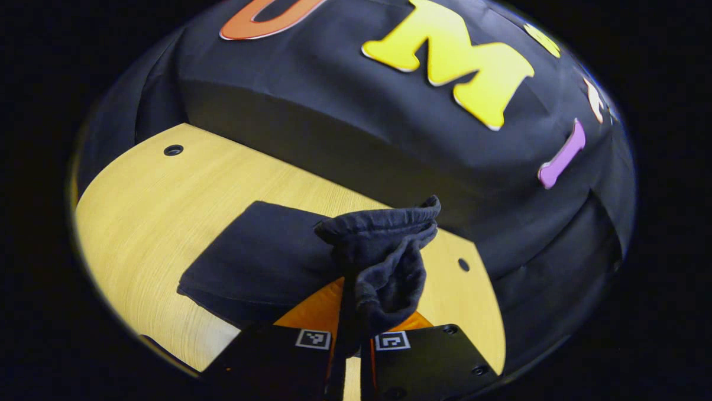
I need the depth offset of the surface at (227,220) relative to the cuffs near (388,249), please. ~13.3 cm
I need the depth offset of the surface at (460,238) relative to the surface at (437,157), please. ~18.7 cm
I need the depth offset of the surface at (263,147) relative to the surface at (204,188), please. ~14.3 cm
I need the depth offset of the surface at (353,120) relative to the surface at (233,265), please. ~17.6 cm
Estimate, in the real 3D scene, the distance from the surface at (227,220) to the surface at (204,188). ~10.6 cm
